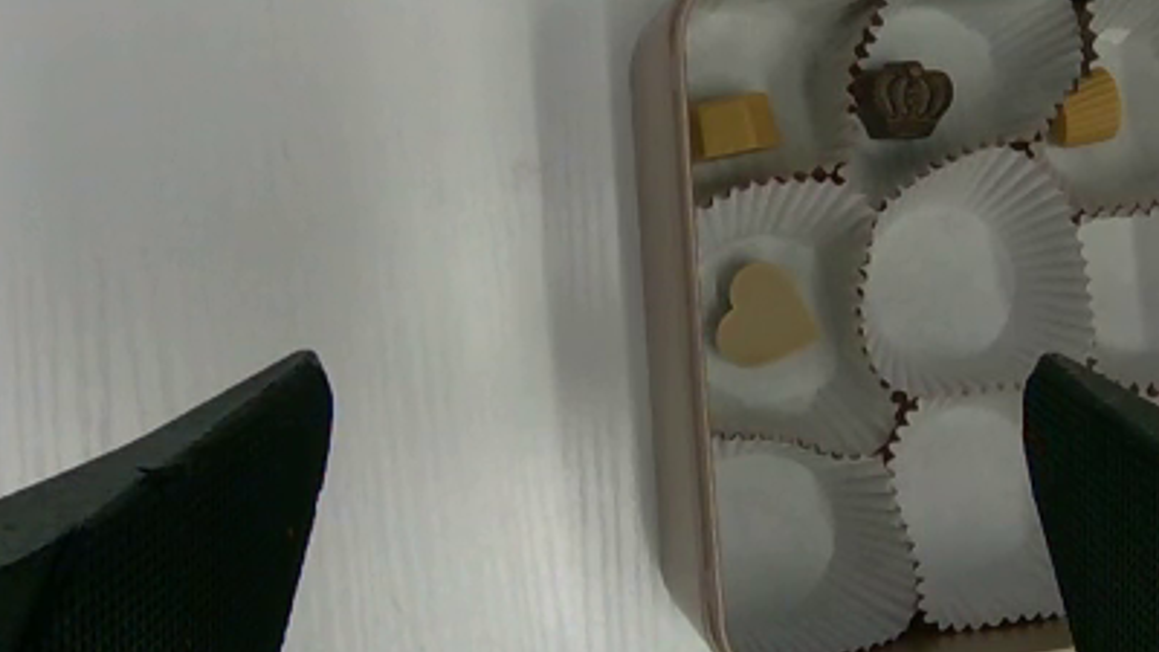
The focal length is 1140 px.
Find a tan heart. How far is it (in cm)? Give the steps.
Location: (766, 326)
Opposite edges: (736, 274), (778, 357)
Span in the image = √((778 - 736)² + (357 - 274)²) = 93 px
Real span ≈ 2.7 cm
Distance = focal length × real span / span in the image = 1140 × 2.7 / 93 = 33.1 cm
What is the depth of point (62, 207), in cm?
29.1
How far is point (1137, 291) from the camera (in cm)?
35.8
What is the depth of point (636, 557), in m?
0.324
